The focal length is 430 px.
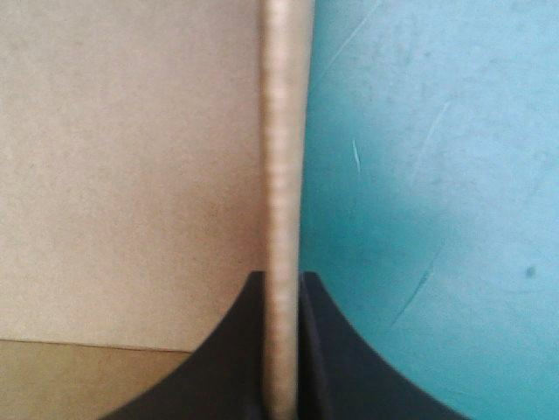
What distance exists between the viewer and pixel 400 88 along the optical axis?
0.158m

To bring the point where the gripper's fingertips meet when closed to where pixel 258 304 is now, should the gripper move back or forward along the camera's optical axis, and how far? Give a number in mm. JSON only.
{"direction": "back", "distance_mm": 25}

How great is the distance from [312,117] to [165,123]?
0.057 meters

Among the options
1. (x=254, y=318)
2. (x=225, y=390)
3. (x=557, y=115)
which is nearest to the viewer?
(x=225, y=390)

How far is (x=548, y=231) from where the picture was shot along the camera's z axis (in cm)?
15.6

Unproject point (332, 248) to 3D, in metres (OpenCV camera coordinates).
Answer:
(0.021, 0.023, 0.170)

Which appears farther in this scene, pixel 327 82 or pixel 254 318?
pixel 327 82

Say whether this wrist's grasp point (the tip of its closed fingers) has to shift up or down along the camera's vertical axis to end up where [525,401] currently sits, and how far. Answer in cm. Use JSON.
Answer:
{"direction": "down", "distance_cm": 4.8}

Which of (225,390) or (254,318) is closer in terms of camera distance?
(225,390)

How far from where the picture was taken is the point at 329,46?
16.1 centimetres

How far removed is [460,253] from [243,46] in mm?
111

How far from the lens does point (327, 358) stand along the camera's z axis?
0.078m

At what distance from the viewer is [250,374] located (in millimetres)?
72

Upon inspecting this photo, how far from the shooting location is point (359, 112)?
0.162 meters

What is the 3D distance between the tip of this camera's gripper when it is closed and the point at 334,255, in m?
0.053

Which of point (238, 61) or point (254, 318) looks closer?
point (254, 318)

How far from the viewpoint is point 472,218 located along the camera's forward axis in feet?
0.525

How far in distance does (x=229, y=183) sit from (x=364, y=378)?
106 millimetres

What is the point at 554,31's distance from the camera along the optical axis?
0.147m

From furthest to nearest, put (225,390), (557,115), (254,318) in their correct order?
(557,115), (254,318), (225,390)

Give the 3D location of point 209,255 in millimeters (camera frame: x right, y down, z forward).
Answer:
(-28, 26, 172)

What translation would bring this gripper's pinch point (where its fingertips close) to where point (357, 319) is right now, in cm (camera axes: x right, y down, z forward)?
(3.0, 2.0, 5.0)

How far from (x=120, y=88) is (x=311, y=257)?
3.92 inches

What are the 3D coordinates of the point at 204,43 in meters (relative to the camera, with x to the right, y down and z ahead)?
(-0.027, -0.055, 0.162)

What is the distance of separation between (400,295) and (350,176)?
5.0cm

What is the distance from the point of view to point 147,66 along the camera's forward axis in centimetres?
16.5

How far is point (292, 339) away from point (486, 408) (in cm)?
11.6
